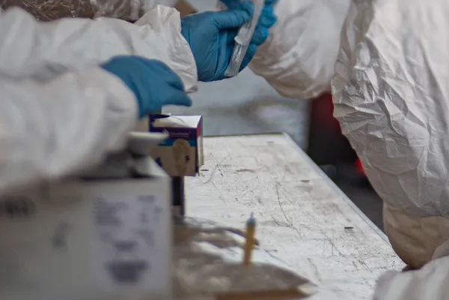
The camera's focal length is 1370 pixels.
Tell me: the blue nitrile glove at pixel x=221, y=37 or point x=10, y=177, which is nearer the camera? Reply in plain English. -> For the blue nitrile glove at pixel x=221, y=37 versus point x=10, y=177, closer to the camera is point x=10, y=177.
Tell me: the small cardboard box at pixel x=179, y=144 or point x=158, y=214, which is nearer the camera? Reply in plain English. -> For the small cardboard box at pixel x=179, y=144 versus point x=158, y=214, closer to the camera is point x=158, y=214.
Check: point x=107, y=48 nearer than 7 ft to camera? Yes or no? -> Yes.
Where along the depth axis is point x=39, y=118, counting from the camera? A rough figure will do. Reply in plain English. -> Point x=39, y=118 has a depth from the camera of 4 ft.
